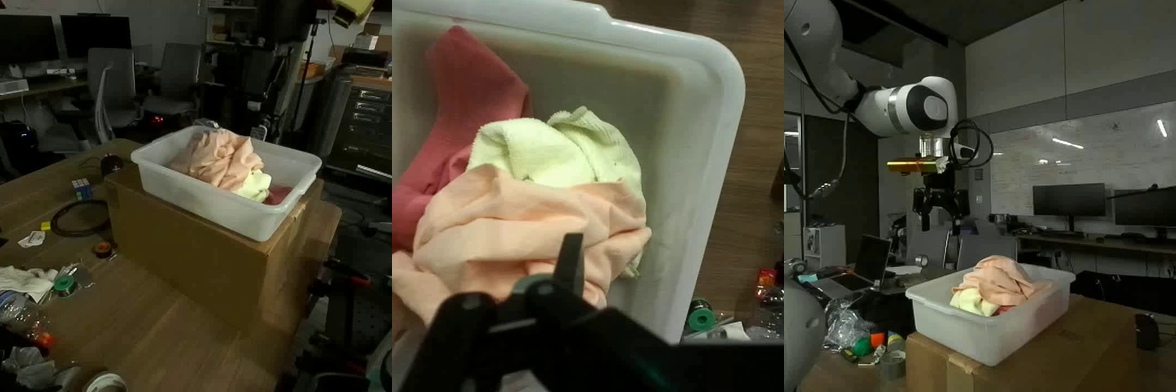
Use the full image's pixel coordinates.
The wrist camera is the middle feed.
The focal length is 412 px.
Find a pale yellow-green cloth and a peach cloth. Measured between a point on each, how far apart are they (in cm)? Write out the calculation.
Pale yellow-green cloth: pixel (571, 149), depth ≈ 29.5 cm
Peach cloth: pixel (504, 229), depth ≈ 25.4 cm
Difference across the image ≈ 6.5 cm
Depth difference = 29.5 - 25.4 = 4.1 cm
Straight-line distance = sqrt(difference across the image^2 + depth difference^2) = sqrt(6.5^2 + 4.1^2) = 7.7 cm
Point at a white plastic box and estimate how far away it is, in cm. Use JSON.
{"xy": [734, 87], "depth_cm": 26.1}
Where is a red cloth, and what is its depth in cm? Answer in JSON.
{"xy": [473, 87], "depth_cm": 31.9}
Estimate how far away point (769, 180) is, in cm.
68.5
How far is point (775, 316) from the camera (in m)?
0.728
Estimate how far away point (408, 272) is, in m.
0.273
